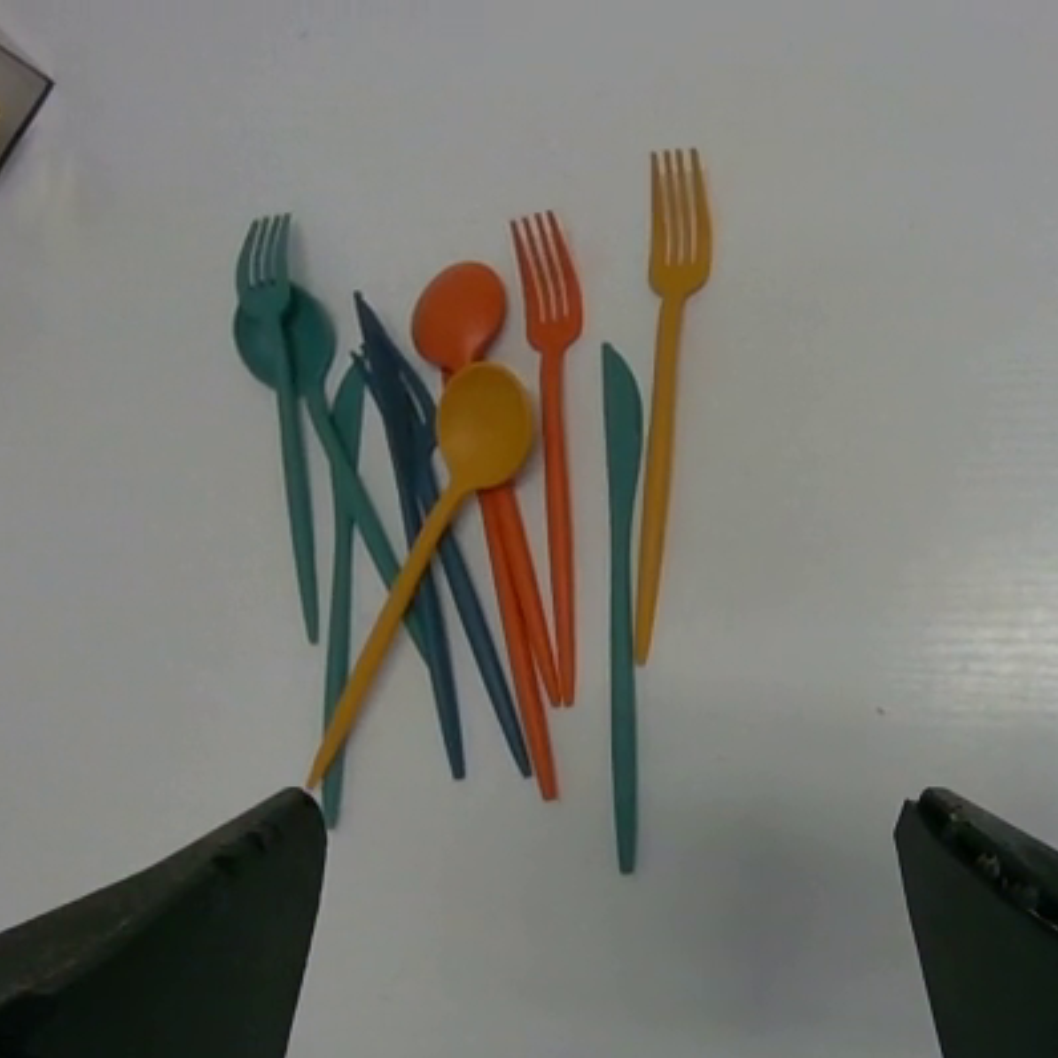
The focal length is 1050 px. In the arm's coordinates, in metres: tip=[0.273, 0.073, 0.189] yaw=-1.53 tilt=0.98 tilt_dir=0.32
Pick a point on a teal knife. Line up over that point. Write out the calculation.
Teal knife: pixel (620, 384)
Where the gripper would land: (856, 766)
Error right in the image ~ -0.080 m
Error up in the image ~ 0.135 m
Image right, in the arm's axes = (cos(yaw), sin(yaw)) = (cos(-1.53), sin(-1.53)) = (0.041, -0.999)
Image up, in the arm's axes = (-sin(yaw), cos(yaw)) = (0.999, 0.041)
Move = error right * image right + error up * image up = -0.080 * (0.041, -0.999) + 0.135 * (0.999, 0.041) = (0.132, 0.085) m
Target = tip + move = (0.273, 0.073) + (0.132, 0.085) = (0.405, 0.158) m
Length of the move = sqrt(0.132**2 + 0.085**2) = 0.157 m
Lined up already (within 0.02 m)? 0.157 >= 0.02, so no
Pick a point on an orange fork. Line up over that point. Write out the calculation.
Orange fork: pixel (543, 253)
Where the gripper would land: (856, 766)
Error right in the image ~ -0.108 m
Error up in the image ~ 0.189 m
Image right, in the arm's axes = (cos(yaw), sin(yaw)) = (cos(-1.53), sin(-1.53)) = (0.041, -0.999)
Image up, in the arm's axes = (-sin(yaw), cos(yaw)) = (0.999, 0.041)
Move = error right * image right + error up * image up = -0.108 * (0.041, -0.999) + 0.189 * (0.999, 0.041) = (0.184, 0.116) m
Target = tip + move = (0.273, 0.073) + (0.184, 0.116) = (0.457, 0.189) m
Length of the move = sqrt(0.184**2 + 0.116**2) = 0.218 m
Lined up already (within 0.02 m)? 0.218 >= 0.02, so no
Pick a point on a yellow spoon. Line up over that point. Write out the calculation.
Yellow spoon: pixel (485, 405)
Where the gripper would land: (856, 766)
Error right in the image ~ -0.125 m
Error up in the image ~ 0.128 m
Image right, in the arm's axes = (cos(yaw), sin(yaw)) = (cos(-1.53), sin(-1.53)) = (0.041, -0.999)
Image up, in the arm's axes = (-sin(yaw), cos(yaw)) = (0.999, 0.041)
Move = error right * image right + error up * image up = -0.125 * (0.041, -0.999) + 0.128 * (0.999, 0.041) = (0.123, 0.130) m
Target = tip + move = (0.273, 0.073) + (0.123, 0.130) = (0.396, 0.203) m
Length of the move = sqrt(0.123**2 + 0.130**2) = 0.179 m
Lined up already (within 0.02 m)? 0.179 >= 0.02, so no
